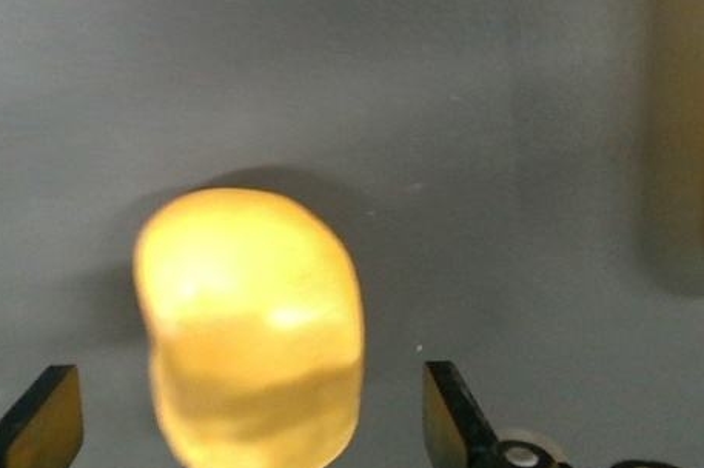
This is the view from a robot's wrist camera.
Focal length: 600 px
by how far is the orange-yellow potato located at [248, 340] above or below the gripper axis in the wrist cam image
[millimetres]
24 millimeters up
